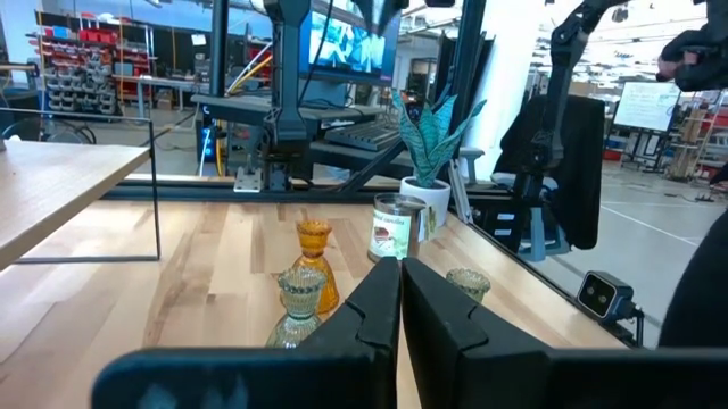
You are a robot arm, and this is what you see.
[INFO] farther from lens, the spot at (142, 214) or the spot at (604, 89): the spot at (604, 89)
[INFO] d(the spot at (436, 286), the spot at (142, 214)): 0.52 meters
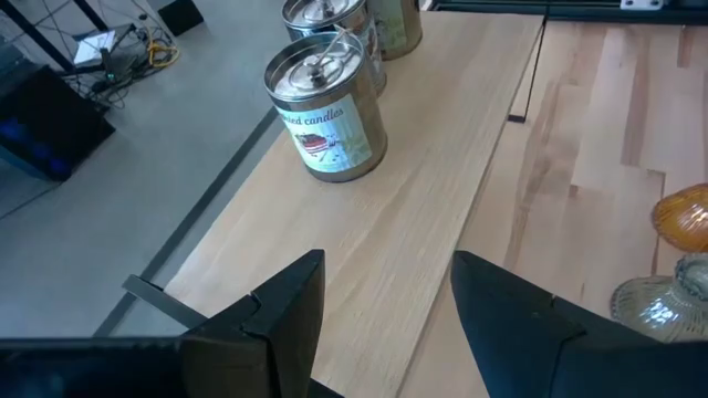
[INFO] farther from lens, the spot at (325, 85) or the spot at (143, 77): the spot at (143, 77)
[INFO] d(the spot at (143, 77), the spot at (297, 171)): 2.84 meters
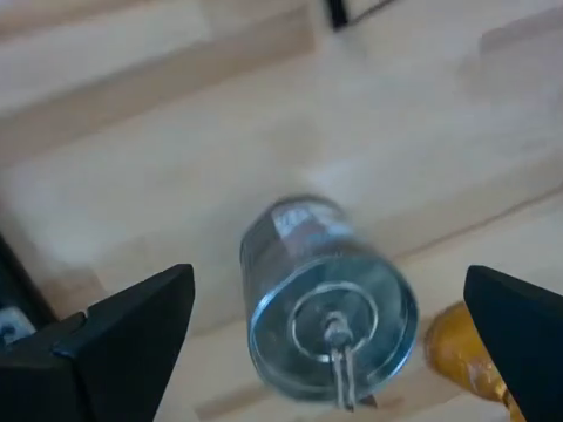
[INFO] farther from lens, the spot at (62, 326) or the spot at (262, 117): the spot at (262, 117)
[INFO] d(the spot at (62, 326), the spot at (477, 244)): 0.27 meters
